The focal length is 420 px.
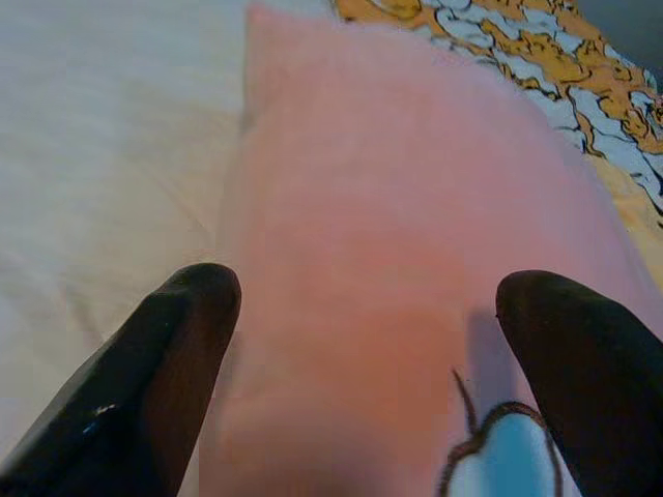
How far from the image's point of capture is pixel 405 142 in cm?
18.3

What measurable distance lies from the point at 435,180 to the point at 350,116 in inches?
2.38

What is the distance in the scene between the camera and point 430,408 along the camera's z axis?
4.40 inches

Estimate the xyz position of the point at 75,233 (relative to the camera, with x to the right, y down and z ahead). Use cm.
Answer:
(-16.4, -1.0, 26.0)

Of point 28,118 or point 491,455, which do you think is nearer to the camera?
point 491,455

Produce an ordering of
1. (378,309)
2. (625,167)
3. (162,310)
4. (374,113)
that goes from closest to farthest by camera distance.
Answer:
(162,310)
(378,309)
(374,113)
(625,167)

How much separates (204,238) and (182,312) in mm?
222

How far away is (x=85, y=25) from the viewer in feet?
1.29

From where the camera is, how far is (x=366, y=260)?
143 millimetres

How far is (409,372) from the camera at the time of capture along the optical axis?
0.381 feet

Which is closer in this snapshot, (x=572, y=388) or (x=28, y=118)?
(x=572, y=388)

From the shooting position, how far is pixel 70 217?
0.870 feet

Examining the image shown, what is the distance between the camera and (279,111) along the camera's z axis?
0.22m

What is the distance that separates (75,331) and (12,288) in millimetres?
44

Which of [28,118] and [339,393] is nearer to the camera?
[339,393]

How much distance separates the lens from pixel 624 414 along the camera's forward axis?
0.06 m

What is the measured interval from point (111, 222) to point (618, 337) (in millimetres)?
284

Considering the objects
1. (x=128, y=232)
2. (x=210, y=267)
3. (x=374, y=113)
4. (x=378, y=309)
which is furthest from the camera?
(x=128, y=232)

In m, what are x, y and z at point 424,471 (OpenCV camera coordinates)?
(0.022, 0.056, 0.105)

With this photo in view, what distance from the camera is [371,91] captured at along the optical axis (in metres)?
0.21

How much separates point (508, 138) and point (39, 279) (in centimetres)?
26.1

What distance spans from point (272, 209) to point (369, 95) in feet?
0.28

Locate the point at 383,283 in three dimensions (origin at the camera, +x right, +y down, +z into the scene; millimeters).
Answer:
(15, 11, 136)
